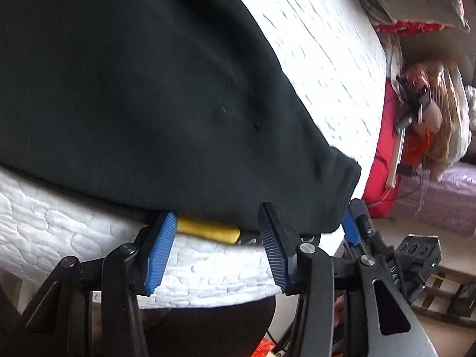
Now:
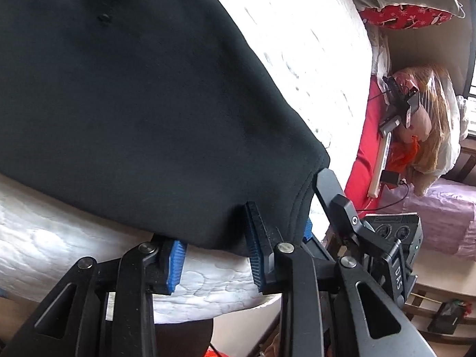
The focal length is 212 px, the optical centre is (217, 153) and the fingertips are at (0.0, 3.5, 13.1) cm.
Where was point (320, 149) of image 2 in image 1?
[354, 166]
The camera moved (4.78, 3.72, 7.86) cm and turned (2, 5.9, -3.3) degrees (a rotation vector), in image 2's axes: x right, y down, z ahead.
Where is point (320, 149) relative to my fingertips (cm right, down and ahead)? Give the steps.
In image 1: (354, 166)
Lens distortion: too large to triangulate
Estimated depth ≈ 15.8 cm
Right of the camera ≈ 8.4 cm
Down from the camera ≈ -0.3 cm
Offset = (right, down, depth) - fingertips = (8.4, -0.3, 15.8) - (0.0, 3.5, 13.1) = (8.4, -3.8, 2.7) cm
Between the fingers? no
